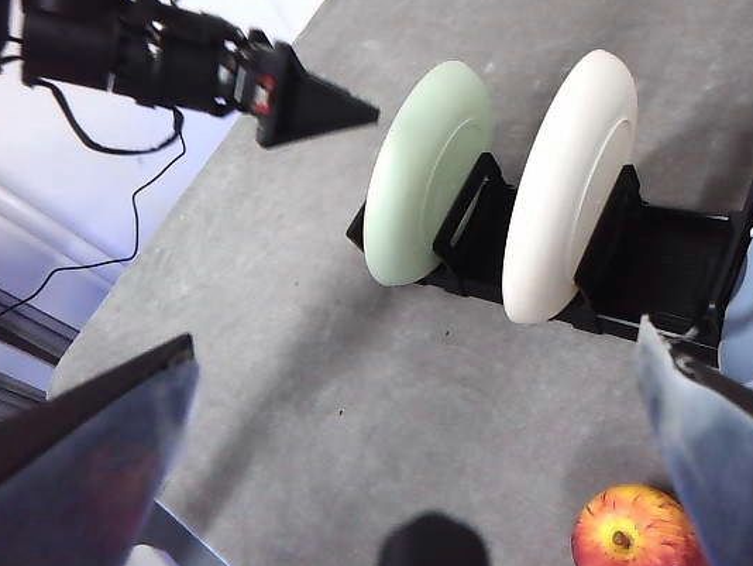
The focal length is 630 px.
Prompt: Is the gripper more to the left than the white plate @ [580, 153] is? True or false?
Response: true

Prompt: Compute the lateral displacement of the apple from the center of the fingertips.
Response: right 11.5 cm

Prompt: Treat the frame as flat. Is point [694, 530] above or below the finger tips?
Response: below

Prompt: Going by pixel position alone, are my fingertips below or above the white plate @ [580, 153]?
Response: below

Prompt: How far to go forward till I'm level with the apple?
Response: 15.5 cm

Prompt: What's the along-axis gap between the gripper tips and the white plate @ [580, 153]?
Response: 25.0 cm

